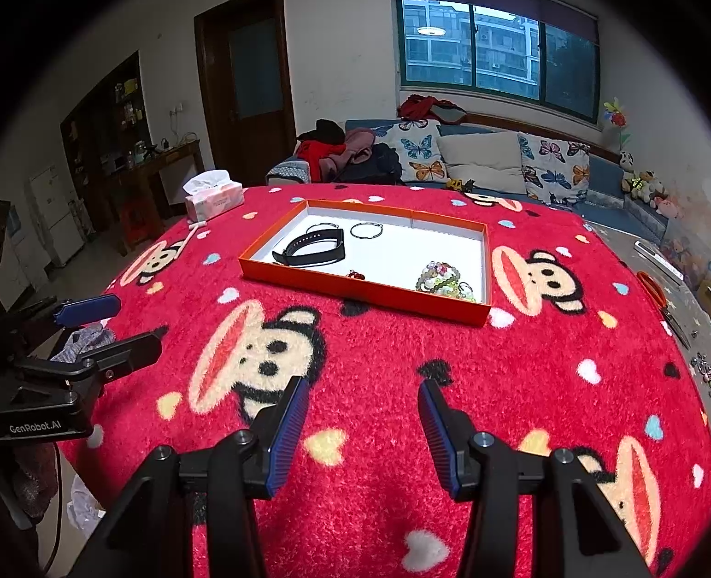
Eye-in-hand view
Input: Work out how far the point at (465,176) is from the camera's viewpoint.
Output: Approximately 62.9 in.
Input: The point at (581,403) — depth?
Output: Approximately 7.0 in.
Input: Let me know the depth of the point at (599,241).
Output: Looks like 15.7 in.
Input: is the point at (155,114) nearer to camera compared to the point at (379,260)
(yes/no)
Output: no
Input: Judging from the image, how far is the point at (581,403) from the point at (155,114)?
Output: I get 133.2 in.
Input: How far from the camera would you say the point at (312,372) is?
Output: That's 9.2 in.
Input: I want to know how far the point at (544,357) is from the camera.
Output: Estimated at 8.9 in.
